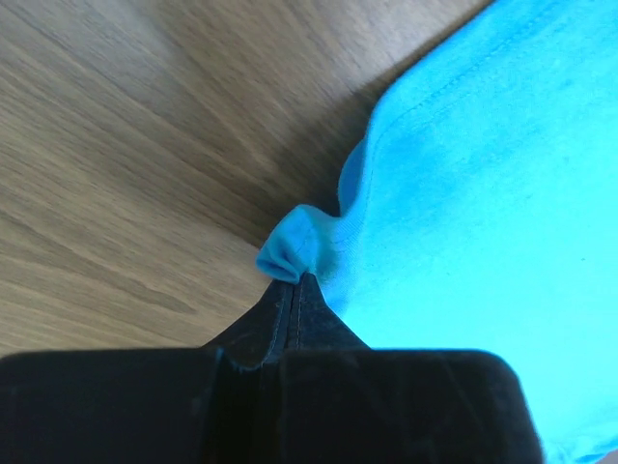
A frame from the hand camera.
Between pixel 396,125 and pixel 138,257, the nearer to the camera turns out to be pixel 396,125.
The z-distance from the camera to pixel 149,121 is 11 cm.
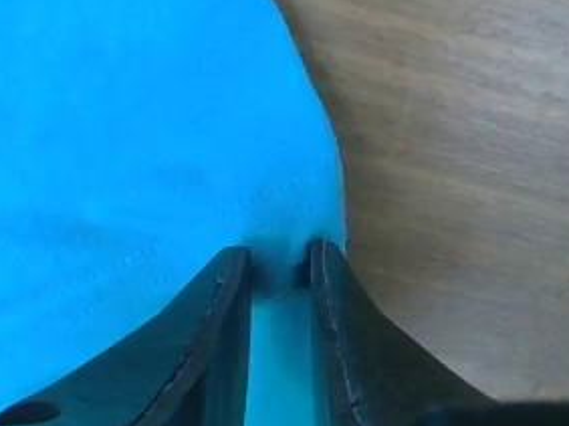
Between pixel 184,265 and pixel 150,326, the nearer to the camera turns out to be pixel 150,326.
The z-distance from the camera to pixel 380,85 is 16 cm.
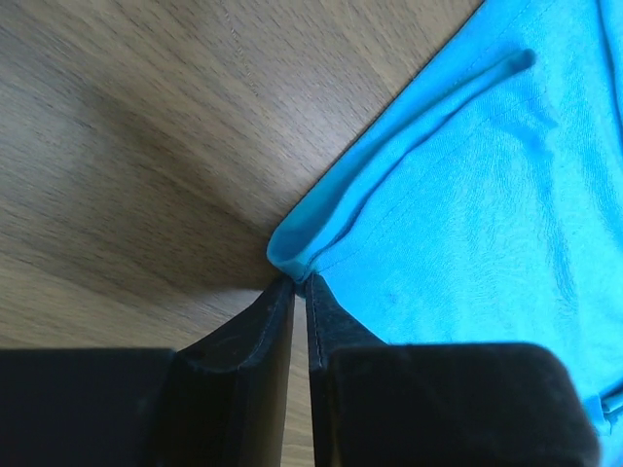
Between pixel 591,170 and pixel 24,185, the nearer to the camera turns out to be pixel 24,185.
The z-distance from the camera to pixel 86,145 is 10 cm.
